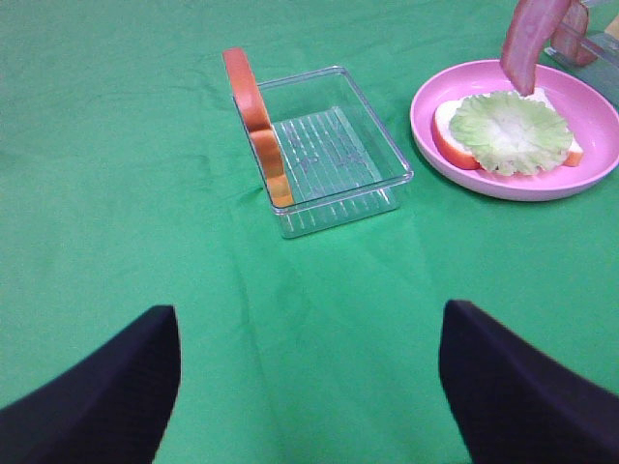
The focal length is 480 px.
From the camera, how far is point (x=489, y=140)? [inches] around 19.1 in
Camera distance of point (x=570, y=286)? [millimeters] around 401 mm
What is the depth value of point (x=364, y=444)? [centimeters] around 33.0 cm
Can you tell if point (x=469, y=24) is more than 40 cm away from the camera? yes
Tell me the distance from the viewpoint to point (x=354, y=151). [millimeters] around 521 mm
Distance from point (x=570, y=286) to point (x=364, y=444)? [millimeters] around 217 mm
